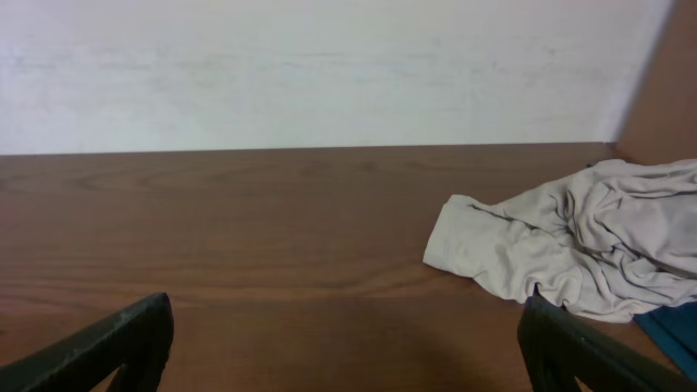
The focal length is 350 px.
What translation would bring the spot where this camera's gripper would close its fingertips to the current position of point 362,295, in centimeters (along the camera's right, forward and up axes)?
(1.6, 23.1, -5.8)

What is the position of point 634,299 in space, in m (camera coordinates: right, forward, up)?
(0.260, 0.315, -0.095)

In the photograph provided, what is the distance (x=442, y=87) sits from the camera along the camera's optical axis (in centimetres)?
58.1

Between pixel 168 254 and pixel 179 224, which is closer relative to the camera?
pixel 168 254

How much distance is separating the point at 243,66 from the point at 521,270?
469 millimetres

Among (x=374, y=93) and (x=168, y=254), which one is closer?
(x=168, y=254)

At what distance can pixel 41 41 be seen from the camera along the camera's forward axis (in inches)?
19.89

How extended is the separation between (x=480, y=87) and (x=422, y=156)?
14.9 centimetres

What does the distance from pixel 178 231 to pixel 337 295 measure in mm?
208

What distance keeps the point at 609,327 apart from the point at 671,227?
104 mm

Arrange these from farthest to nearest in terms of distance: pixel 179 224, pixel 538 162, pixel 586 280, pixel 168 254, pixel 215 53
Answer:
pixel 538 162 > pixel 215 53 > pixel 179 224 > pixel 168 254 > pixel 586 280

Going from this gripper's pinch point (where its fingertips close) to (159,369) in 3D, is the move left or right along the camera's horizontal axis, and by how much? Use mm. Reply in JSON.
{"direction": "left", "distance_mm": 47}

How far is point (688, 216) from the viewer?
306 millimetres

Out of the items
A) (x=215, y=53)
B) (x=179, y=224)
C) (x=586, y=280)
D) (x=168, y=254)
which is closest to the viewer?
(x=586, y=280)

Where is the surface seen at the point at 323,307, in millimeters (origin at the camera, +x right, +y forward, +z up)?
(-19, 314, -100)

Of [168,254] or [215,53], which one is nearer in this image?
[168,254]

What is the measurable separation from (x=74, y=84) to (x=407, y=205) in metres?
0.535

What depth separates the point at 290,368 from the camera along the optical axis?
0.861 feet

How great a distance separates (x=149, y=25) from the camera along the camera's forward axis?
19.87 inches

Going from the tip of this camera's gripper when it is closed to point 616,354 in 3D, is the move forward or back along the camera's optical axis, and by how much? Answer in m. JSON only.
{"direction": "back", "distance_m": 0.030}

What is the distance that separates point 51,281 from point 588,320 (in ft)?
1.626

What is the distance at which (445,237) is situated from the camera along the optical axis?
0.392 meters

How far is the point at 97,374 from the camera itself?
0.223 feet

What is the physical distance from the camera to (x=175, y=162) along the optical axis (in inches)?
22.12

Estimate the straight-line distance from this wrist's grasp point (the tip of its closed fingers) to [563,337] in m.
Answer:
0.051

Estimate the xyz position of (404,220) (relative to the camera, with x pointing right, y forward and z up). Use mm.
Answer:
(73, 432, -32)

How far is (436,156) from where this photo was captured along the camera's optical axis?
59.7 cm
